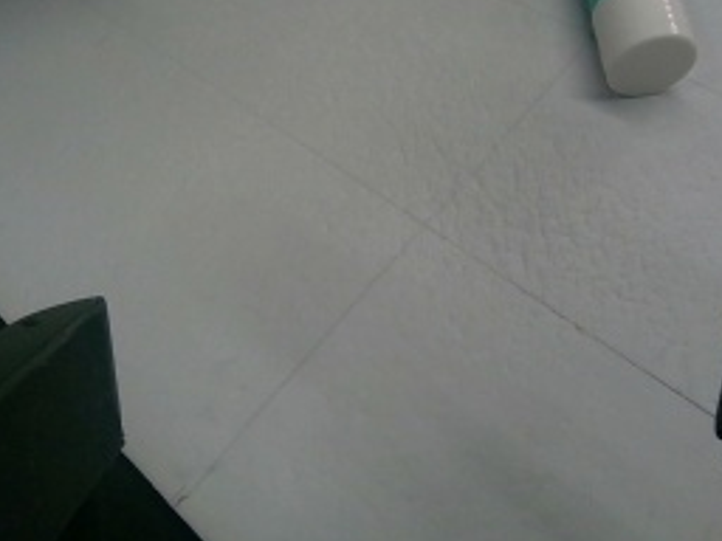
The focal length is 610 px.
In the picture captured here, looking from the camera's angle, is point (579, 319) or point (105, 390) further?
point (579, 319)

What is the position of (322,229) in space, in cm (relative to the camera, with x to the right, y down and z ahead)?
(-1.2, -1.3, 19.7)

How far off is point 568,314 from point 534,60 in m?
0.093

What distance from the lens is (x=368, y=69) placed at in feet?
0.730

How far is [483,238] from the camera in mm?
187

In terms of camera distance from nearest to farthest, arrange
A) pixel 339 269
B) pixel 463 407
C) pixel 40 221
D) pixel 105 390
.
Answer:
pixel 105 390 → pixel 463 407 → pixel 339 269 → pixel 40 221

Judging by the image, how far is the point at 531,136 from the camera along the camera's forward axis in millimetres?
200

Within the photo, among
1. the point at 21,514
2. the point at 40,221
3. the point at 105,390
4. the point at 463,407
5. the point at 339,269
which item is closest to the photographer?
the point at 21,514

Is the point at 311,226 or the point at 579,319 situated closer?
the point at 579,319

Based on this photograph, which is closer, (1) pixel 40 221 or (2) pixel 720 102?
(2) pixel 720 102

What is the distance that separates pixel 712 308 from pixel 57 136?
0.231m

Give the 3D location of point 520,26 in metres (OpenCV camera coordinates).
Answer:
(0.057, -0.087, 0.219)

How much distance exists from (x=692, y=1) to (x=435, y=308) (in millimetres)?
144

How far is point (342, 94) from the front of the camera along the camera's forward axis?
219 millimetres

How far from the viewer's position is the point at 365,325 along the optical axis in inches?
7.13

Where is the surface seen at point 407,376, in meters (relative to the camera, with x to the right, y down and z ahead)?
(0.013, 0.030, 0.173)

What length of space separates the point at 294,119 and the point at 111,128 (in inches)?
2.83

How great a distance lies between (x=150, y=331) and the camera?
19.2cm

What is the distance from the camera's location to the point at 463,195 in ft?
0.637

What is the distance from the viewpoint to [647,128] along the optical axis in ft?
0.637

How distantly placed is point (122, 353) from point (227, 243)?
0.156 ft

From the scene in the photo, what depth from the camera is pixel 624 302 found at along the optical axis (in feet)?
0.563

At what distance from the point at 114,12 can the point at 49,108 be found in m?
0.052
